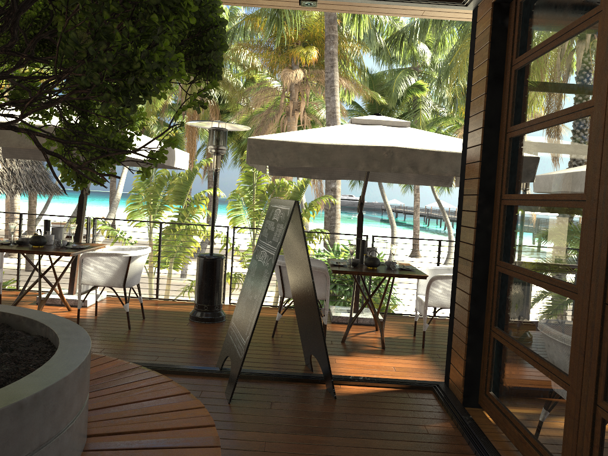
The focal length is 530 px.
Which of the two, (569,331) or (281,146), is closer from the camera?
(569,331)

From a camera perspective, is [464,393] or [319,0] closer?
[464,393]

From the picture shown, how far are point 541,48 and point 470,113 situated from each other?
0.87 m

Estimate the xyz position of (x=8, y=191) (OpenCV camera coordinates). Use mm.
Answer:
(-9097, -815, 16213)

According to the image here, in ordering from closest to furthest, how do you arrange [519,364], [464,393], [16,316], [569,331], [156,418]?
[156,418], [16,316], [569,331], [519,364], [464,393]

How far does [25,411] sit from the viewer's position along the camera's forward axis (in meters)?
1.38

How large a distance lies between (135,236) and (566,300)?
40.3 m

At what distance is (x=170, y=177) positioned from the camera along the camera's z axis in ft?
37.5

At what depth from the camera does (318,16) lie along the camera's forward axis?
19.7 metres

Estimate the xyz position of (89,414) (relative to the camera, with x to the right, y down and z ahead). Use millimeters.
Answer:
(-837, 765, 2052)

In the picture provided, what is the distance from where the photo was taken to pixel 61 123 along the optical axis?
269cm

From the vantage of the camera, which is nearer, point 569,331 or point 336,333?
point 569,331

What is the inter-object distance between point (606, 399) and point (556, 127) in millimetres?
1421

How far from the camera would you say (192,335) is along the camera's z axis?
202 inches

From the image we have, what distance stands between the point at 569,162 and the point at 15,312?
8.99 feet

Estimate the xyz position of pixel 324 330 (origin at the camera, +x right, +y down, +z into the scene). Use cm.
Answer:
(20, 112, 523)

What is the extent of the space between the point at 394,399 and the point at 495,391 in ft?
2.32

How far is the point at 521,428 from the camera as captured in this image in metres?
3.05

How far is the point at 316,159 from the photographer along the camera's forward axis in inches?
169

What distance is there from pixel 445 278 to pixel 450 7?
247cm

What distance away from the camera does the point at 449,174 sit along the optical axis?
4.29 m

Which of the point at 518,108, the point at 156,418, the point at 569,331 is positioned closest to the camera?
the point at 156,418

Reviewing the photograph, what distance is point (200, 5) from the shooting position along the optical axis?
1.65m
